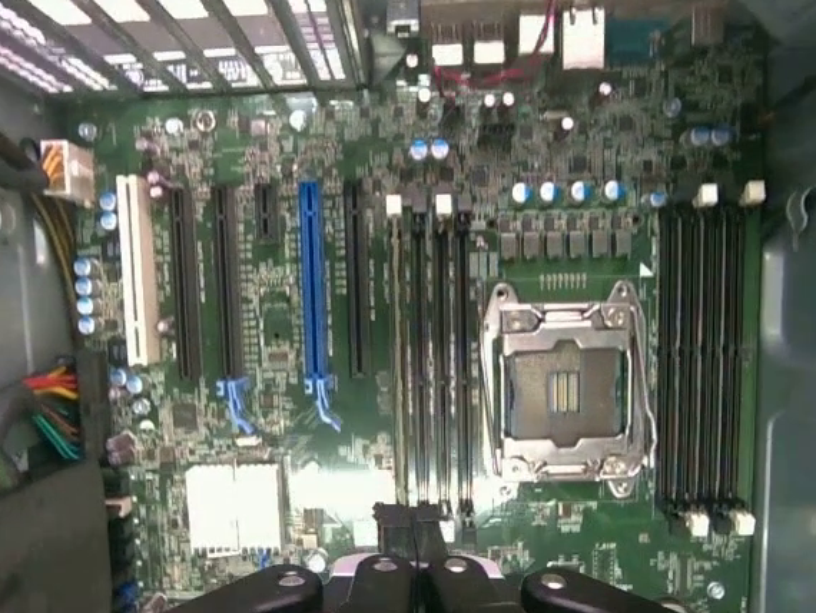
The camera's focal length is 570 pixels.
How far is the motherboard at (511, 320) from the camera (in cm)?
26.8
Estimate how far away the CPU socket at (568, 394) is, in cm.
27.2
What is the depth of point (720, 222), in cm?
25.2
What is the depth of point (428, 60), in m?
0.249
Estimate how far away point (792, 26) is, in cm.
19.8
